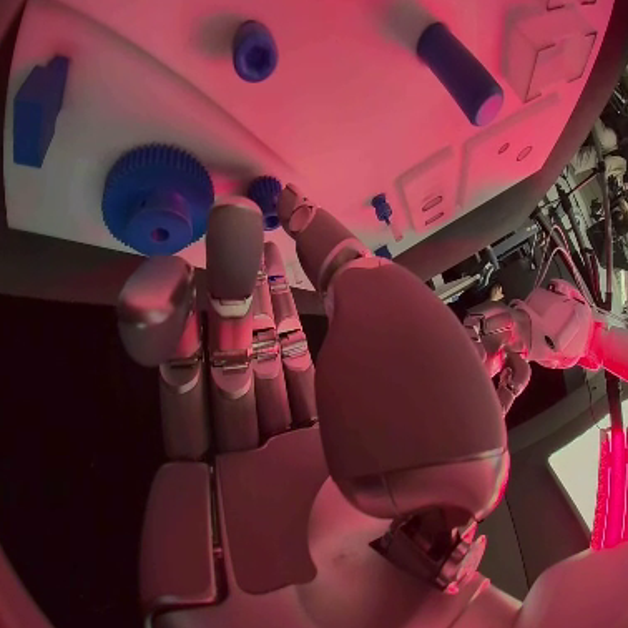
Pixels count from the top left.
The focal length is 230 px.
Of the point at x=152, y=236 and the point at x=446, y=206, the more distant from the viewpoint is the point at x=446, y=206.
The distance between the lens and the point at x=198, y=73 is 5 cm.
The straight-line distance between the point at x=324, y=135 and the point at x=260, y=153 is 3 cm.
